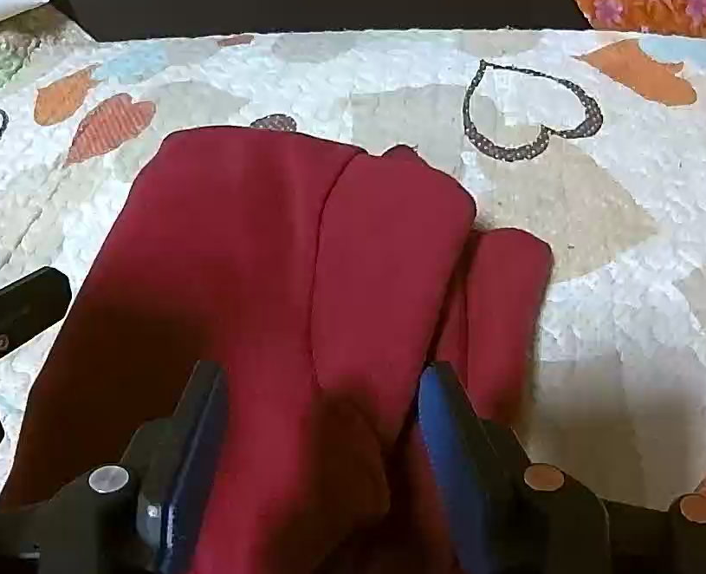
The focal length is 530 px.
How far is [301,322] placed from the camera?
0.666 ft

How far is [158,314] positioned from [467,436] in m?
0.161

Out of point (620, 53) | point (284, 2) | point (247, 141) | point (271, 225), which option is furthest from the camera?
point (284, 2)

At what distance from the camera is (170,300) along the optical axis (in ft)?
0.720

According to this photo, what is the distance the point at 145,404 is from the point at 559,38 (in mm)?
453

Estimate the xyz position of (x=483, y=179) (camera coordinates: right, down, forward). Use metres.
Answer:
(0.082, -0.066, 0.323)

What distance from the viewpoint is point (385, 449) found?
0.173m

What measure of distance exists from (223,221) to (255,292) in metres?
0.047

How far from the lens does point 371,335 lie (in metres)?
0.195

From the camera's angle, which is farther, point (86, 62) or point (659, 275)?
point (86, 62)

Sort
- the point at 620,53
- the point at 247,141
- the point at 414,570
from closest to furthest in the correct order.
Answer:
1. the point at 414,570
2. the point at 247,141
3. the point at 620,53

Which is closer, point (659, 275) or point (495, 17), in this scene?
point (659, 275)

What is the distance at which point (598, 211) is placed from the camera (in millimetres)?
293

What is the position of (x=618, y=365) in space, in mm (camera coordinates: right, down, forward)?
(128, 40, 233)

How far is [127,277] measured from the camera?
0.230m

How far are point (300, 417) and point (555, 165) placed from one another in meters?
0.239

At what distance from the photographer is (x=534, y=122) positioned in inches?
13.85

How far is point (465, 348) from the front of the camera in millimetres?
203

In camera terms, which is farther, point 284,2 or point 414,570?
point 284,2

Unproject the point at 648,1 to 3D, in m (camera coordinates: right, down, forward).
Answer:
(0.292, -0.264, 0.404)

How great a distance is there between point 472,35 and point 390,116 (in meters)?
0.158

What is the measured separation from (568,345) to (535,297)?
32 mm

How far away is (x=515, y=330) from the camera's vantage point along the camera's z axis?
0.214 m
